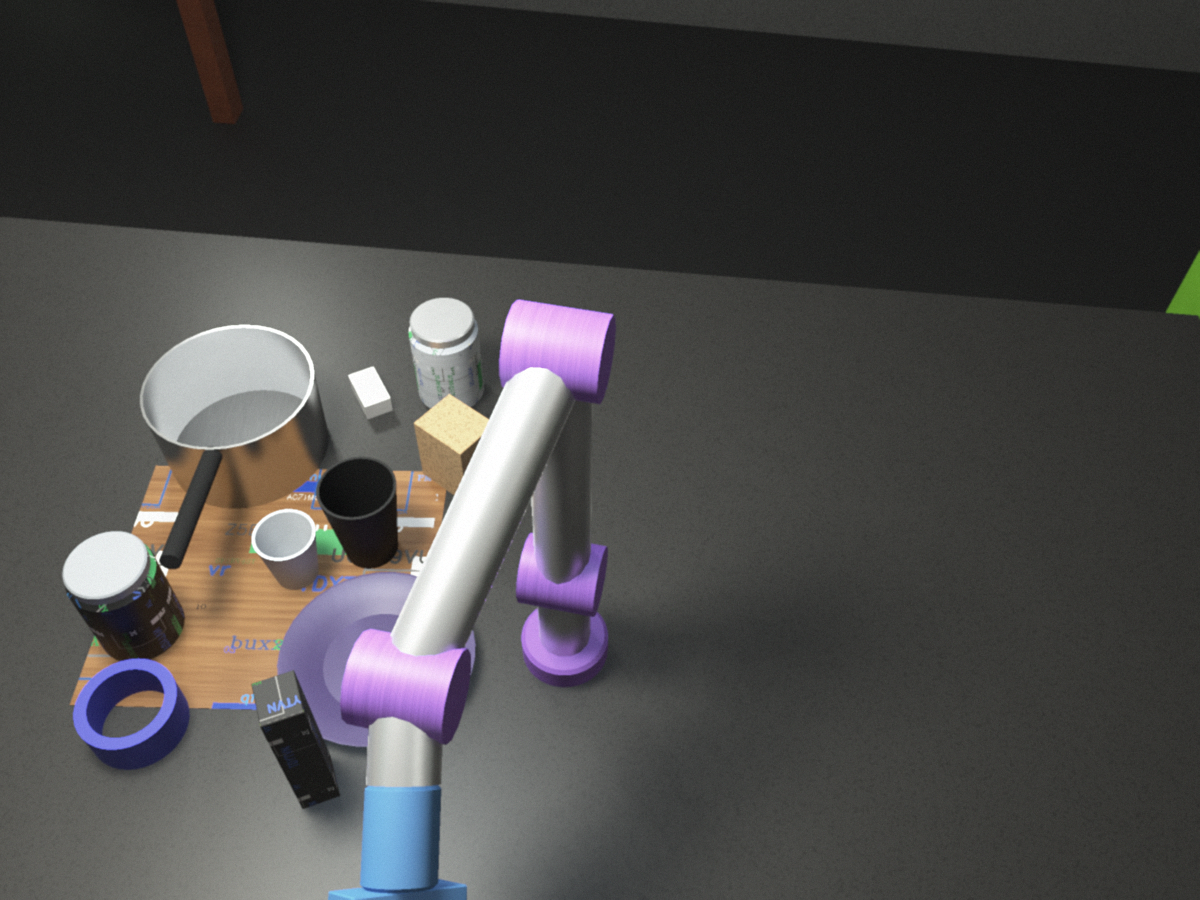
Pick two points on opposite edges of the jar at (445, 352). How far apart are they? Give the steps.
Real size ~ 8.1 cm
Edge pixels: (413, 356), (479, 349)
Size in pixels = sqrt((479 - 413)**2 + (356 - 349)**2) = 66 px
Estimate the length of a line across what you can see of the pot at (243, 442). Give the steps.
Real size ~ 18.9 cm
Edge pixels: (162, 452), (327, 432)
Size in pixels = sqrt((327 - 162)**2 + (452 - 432)**2) = 166 px
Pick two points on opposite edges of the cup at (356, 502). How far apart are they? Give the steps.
Real size ~ 12.5 cm
Edge pixels: (355, 457), (358, 566)
Size in pixels = sqrt((358 - 355)**2 + (566 - 457)**2) = 109 px
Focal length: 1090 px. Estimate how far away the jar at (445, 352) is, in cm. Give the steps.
Depth = focal length * real size / size in pixels = 1090 * 8.1 / 66 = 133.8 cm
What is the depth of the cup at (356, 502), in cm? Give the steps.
Depth = focal length * real size / size in pixels = 1090 * 12.5 / 109 = 125.0 cm
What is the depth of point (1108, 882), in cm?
104.5
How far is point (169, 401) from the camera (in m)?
1.352
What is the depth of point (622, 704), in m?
1.159
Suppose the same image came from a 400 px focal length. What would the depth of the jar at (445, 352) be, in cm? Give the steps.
Depth = focal length * real size / size in pixels = 400 * 8.1 / 66 = 49.1 cm
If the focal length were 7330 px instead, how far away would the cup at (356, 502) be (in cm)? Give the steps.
Depth = focal length * real size / size in pixels = 7330 * 12.5 / 109 = 840.6 cm
